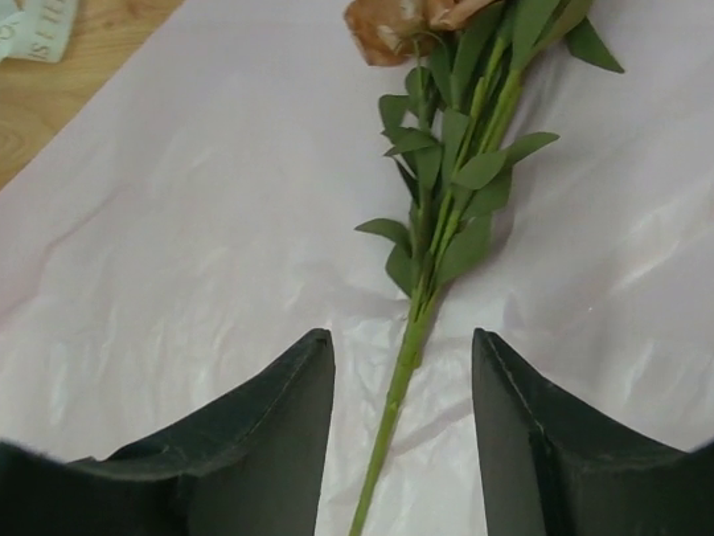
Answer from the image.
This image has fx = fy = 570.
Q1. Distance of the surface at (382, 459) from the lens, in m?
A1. About 0.239 meters.

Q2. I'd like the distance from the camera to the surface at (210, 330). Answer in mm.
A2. About 291 millimeters.

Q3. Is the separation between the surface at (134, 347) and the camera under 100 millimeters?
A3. No.

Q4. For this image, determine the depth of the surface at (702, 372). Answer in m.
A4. About 0.187 meters.

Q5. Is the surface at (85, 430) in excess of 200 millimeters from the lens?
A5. Yes.

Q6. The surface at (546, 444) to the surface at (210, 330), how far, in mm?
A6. About 239 millimeters.

